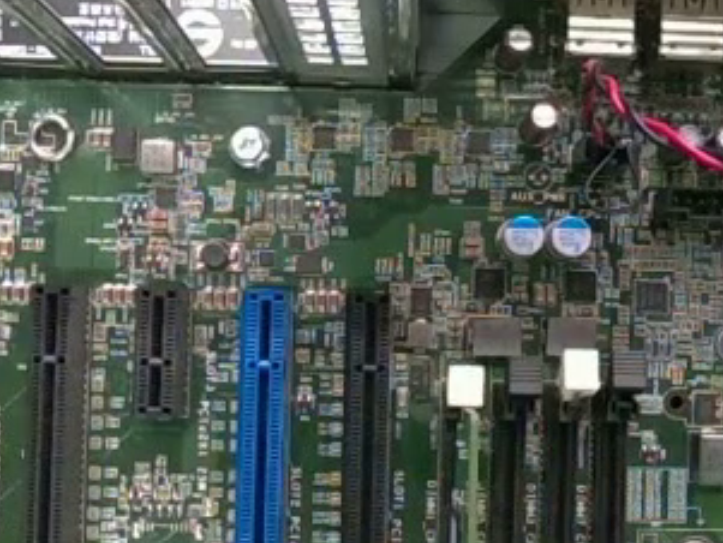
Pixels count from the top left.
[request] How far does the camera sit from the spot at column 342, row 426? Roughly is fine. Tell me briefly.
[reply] The distance between the lens and the spot at column 342, row 426 is 19 cm.
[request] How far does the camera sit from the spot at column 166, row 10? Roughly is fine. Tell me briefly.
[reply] The distance between the lens and the spot at column 166, row 10 is 16 cm.
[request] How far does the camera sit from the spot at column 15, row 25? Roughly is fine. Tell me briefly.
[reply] The distance between the lens and the spot at column 15, row 25 is 17 cm.
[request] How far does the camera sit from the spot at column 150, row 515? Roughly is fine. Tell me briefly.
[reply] The distance between the lens and the spot at column 150, row 515 is 19 cm.
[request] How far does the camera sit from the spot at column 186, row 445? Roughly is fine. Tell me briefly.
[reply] The distance between the lens and the spot at column 186, row 445 is 19 cm.
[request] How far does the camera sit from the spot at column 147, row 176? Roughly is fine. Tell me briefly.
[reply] The distance between the lens and the spot at column 147, row 176 is 20 cm.
